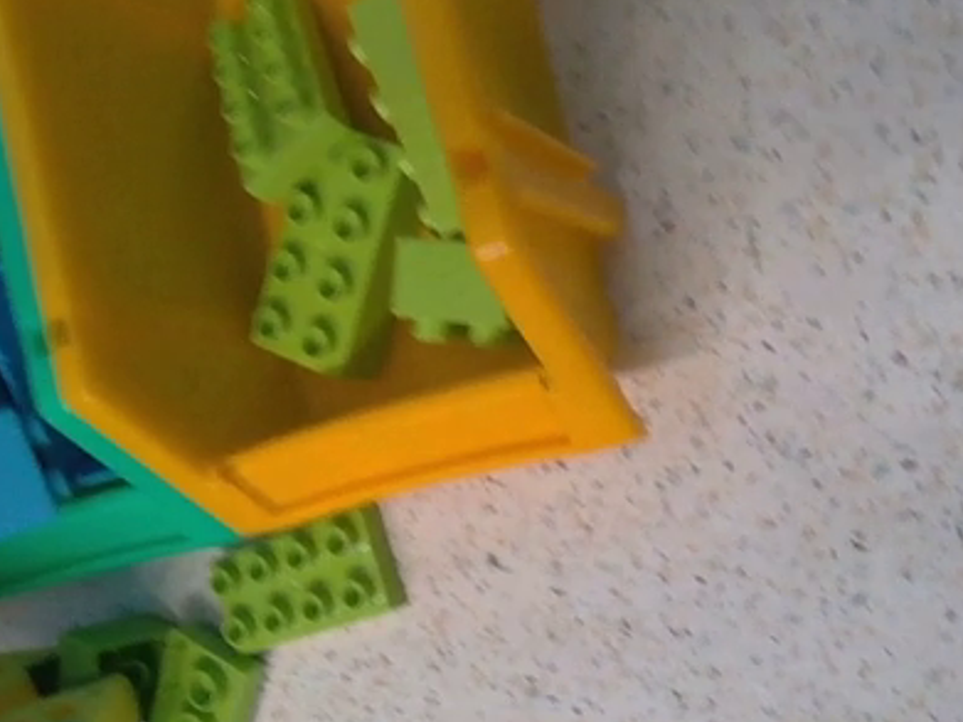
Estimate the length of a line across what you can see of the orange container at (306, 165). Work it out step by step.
Physical size: about 12.9 cm
Opposite edges: (23, 214), (562, 121)
Apparent size = sqrt((562 - 23)^2 + (214 - 121)^2) = 547 px
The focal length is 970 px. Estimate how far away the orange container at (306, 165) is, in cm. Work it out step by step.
Depth = focal length * physical size / apparent size = 970 * 12.9 / 547 = 22.9 cm
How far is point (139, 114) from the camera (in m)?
0.253
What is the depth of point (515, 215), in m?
0.180
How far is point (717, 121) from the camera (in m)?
0.234
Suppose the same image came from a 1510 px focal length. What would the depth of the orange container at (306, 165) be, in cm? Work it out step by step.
Depth = focal length * physical size / apparent size = 1510 * 12.9 / 547 = 35.6 cm
